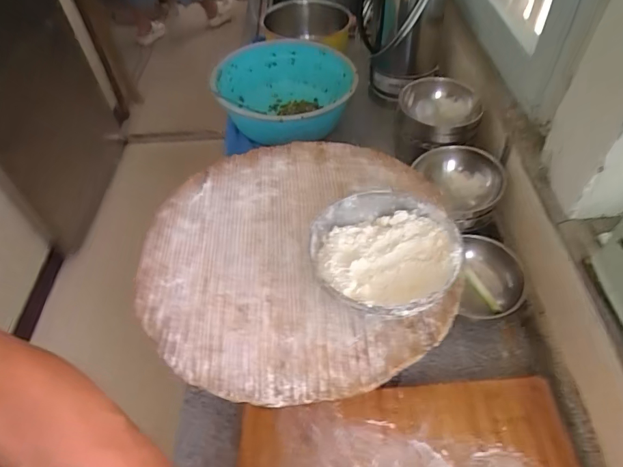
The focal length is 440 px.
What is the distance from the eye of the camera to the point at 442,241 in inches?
19.83

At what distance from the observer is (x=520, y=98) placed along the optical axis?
2.240 feet

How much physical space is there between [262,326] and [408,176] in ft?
1.060

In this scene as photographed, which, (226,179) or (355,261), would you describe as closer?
(355,261)

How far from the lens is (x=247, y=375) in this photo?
48.2 cm

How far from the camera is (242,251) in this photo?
0.602m

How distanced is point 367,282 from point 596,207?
0.309 metres

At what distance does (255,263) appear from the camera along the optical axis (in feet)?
1.919

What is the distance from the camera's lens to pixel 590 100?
1.724 ft

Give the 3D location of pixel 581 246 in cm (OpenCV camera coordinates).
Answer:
(32.8, 1.6, 51.0)

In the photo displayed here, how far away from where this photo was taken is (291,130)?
85.0cm

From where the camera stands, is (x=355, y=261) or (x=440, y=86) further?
(x=440, y=86)

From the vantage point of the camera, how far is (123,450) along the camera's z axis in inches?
15.13

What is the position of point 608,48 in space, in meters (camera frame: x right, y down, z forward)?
(0.343, -0.215, 0.484)

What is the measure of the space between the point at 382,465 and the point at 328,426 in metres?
0.076

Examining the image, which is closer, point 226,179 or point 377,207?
point 377,207

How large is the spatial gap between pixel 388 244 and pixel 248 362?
212mm

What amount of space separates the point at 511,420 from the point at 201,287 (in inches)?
16.44

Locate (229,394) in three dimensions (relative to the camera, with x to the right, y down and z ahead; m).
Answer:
(-0.087, 0.172, 0.469)

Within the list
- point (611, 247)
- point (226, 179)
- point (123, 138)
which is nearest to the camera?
point (611, 247)

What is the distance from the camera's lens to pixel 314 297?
542 mm

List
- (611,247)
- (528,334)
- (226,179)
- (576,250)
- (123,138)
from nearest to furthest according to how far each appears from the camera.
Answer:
(611,247) → (576,250) → (528,334) → (226,179) → (123,138)

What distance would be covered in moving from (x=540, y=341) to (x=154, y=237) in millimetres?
548
